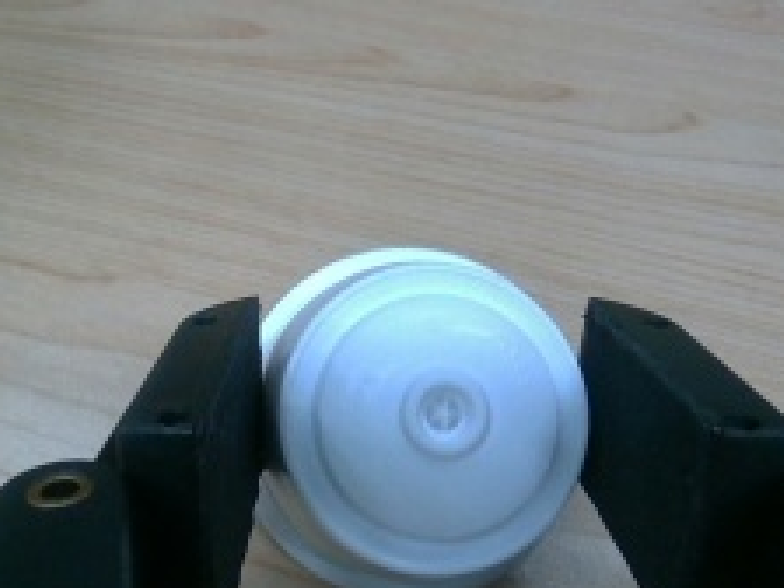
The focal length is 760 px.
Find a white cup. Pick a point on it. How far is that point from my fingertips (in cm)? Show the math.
Where the fingertips would meet: at (405, 372), depth ≈ 11.2 cm
White cup: at (425, 400), depth ≈ 8.5 cm
Forward = object depth - fingertip depth = 8.5 - 11.2 = -2.7 cm
Right of the fingertips ≈ 0.0 cm
Down from the fingertips ≈ 0.2 cm
Straight-line distance = √(forward² + right² + down²) = √((-2.7)² + 0.0² + 0.2²) = 2.7 cm
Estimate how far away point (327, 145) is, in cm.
17.8
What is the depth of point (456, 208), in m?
0.168
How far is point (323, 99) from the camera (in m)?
0.189
